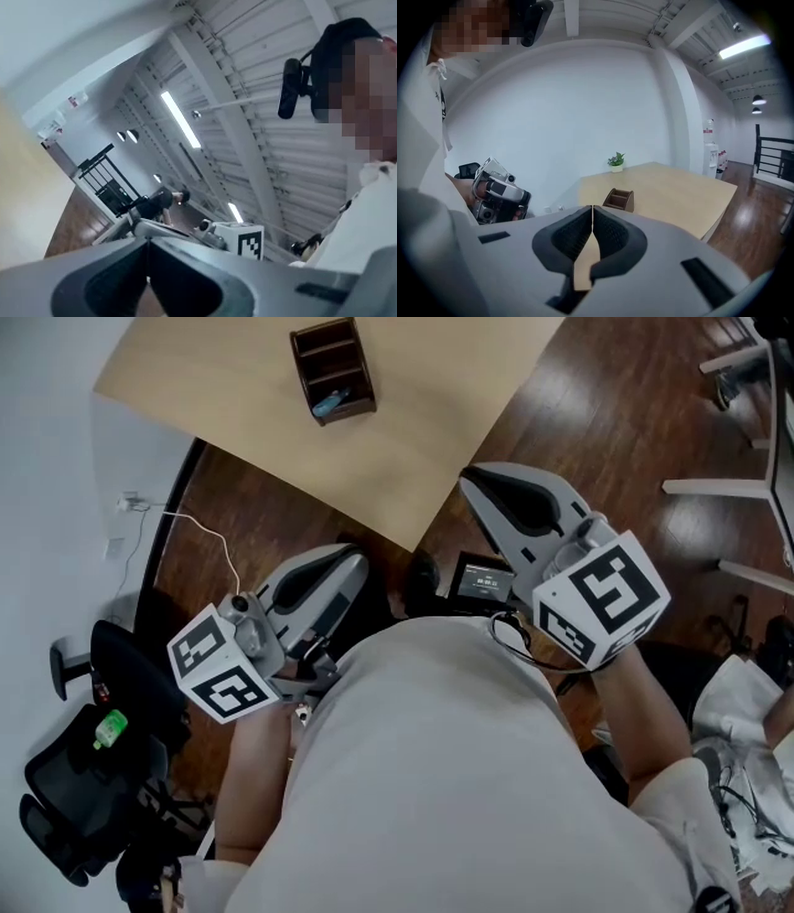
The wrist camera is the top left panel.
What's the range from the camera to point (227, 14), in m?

1.56 m

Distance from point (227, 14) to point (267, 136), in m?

1.69 m

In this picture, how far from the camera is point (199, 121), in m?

3.55 m

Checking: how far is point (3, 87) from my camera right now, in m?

0.66 m

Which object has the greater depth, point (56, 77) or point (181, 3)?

point (181, 3)

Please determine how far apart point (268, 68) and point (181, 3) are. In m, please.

1.29 m

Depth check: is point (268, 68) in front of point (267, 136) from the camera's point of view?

yes

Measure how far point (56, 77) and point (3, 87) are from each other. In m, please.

0.46 m

